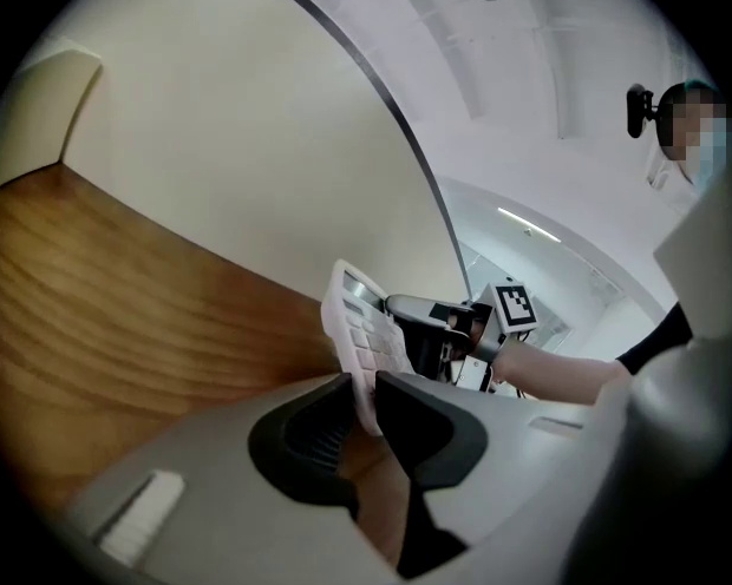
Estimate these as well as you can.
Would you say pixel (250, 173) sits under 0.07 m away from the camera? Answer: No
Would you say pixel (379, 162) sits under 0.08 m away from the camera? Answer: No
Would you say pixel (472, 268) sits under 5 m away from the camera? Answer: Yes
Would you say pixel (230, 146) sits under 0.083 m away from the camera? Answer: No
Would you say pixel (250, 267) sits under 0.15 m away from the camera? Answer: No
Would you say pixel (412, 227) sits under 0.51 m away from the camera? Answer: Yes
